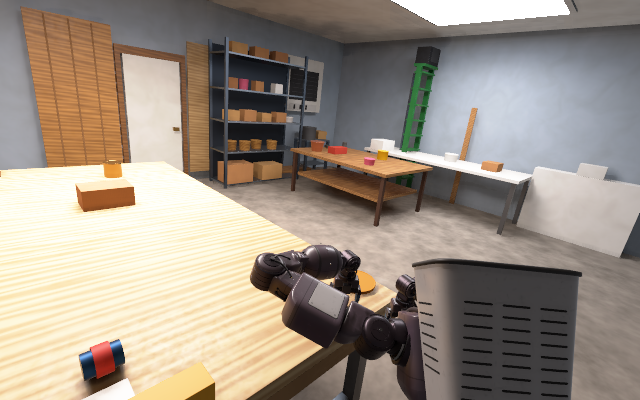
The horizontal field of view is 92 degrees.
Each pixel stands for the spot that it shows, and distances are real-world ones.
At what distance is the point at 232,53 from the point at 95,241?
4.346 m

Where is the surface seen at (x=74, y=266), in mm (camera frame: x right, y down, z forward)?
(-1136, 308, 1421)

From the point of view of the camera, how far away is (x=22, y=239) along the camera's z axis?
1599 millimetres

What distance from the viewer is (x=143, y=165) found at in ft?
10.743

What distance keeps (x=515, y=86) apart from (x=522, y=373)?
19.857 feet

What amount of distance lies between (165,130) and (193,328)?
502.2 cm

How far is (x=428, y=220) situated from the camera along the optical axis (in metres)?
5.187

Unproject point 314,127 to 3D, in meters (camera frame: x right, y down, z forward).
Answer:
(-0.129, -1.696, 7.181)

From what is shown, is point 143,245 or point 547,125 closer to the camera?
point 143,245

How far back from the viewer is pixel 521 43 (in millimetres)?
5209

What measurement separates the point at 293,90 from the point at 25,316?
255.18 inches

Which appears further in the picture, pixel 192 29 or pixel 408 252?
pixel 192 29

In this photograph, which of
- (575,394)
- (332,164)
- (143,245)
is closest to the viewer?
(143,245)

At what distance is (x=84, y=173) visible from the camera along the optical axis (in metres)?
2.792

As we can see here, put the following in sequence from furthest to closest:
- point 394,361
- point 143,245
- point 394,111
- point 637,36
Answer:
point 394,111 → point 637,36 → point 143,245 → point 394,361

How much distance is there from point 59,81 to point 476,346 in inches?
220.52

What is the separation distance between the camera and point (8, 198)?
208.3 cm

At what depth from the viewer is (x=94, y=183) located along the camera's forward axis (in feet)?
6.992

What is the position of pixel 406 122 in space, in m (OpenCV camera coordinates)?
(1.817, -1.628, 6.445)

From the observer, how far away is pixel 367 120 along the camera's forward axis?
765.9cm

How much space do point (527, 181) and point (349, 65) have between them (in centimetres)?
490.2

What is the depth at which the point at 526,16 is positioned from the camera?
4266mm
